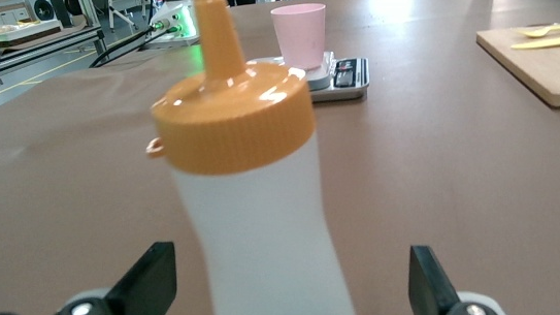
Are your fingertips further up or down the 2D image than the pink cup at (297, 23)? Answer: In the 2D image, the fingertips appear further down.
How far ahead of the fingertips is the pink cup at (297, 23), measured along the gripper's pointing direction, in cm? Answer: 38.7cm from the fingertips.
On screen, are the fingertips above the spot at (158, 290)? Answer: Yes.
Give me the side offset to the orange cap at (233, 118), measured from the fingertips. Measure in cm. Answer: Just about 1.4cm left.
